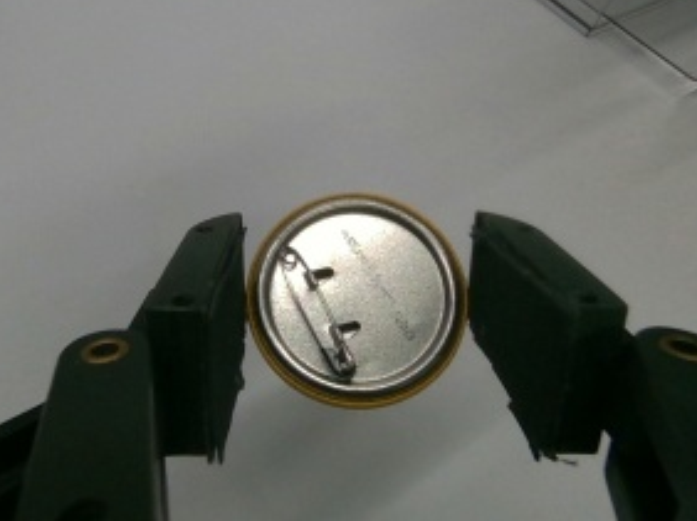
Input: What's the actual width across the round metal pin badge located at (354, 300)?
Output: 3.6 cm.
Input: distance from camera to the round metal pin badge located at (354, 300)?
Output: 9.0 cm.
